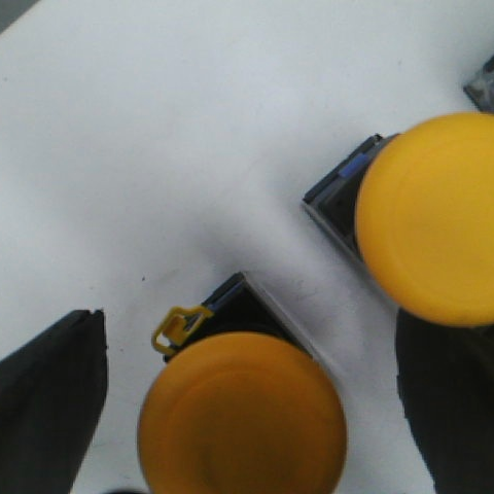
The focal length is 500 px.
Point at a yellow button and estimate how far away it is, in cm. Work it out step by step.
Location: (465, 205)
Edges: (465, 113), (465, 325)
Apparent span = 325 − 113 = 212 px
True span ≈ 3.8 cm
Distance from the camera = focal length × true span / apparent span = 500 × 3.8 / 212 = 9.0 cm
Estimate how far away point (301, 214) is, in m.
0.165
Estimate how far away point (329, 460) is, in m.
0.091
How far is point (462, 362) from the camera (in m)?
0.092
